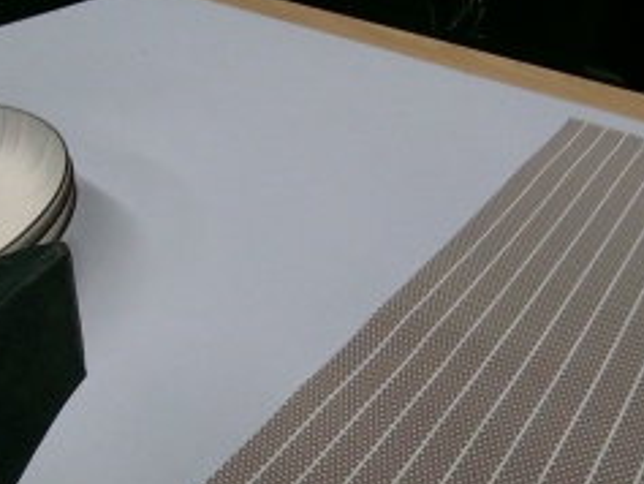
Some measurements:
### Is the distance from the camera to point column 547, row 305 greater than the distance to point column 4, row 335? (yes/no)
Yes.

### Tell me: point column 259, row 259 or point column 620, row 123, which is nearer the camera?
Point column 259, row 259.

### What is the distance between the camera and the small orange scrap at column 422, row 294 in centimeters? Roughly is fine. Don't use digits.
No small orange scrap in view.

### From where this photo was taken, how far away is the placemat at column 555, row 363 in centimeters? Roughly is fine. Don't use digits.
Twenty-four centimetres.

